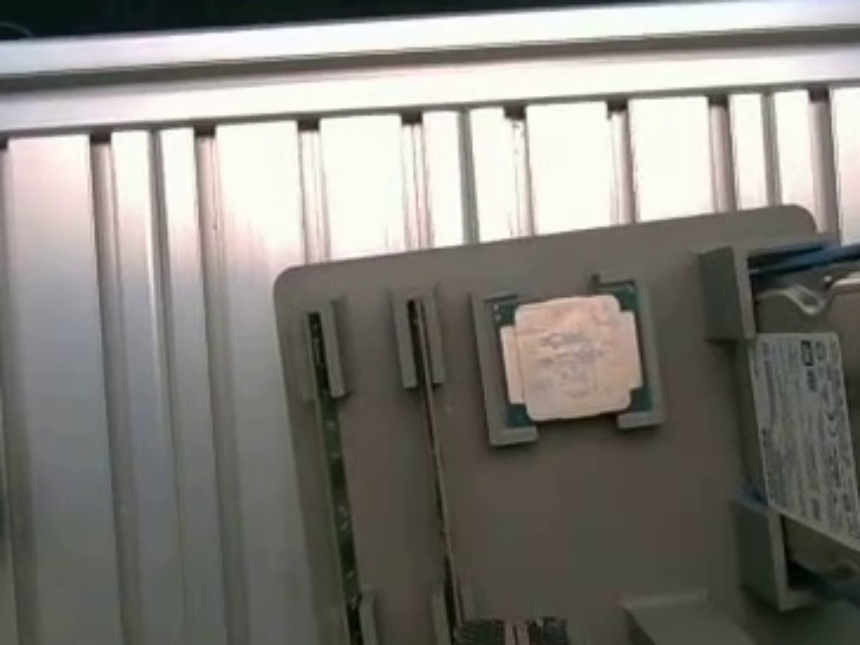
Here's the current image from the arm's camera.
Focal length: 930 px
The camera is 358 millimetres above the table.
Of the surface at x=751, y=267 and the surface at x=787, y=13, the surface at x=787, y=13 is lower.
